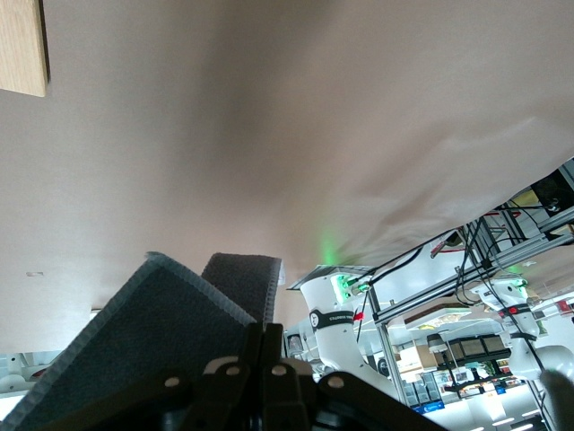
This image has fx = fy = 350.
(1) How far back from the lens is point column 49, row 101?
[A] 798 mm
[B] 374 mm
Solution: B
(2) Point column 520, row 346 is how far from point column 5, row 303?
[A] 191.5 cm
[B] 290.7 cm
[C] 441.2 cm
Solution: A
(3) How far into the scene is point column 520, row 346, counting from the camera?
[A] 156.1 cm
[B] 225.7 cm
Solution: A
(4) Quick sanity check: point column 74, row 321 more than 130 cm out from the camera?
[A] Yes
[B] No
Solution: B
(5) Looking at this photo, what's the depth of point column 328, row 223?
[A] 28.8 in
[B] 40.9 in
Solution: A
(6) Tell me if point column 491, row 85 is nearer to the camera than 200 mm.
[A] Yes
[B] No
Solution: B
